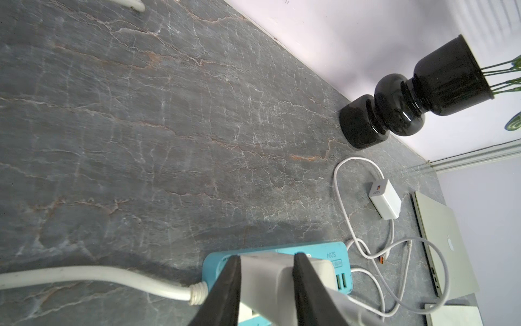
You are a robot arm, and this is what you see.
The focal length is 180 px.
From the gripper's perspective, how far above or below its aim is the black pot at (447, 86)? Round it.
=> Target offset 6 cm up.
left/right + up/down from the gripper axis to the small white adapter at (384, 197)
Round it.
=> It's 21 cm to the right and 11 cm down.
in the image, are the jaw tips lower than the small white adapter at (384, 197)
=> Yes.
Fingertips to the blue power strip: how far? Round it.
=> roughly 13 cm
